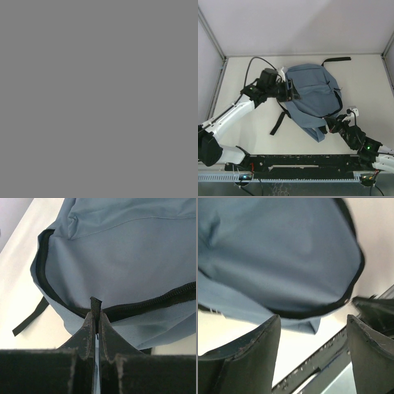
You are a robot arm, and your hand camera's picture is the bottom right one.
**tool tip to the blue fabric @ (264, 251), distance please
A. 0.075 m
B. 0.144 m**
B

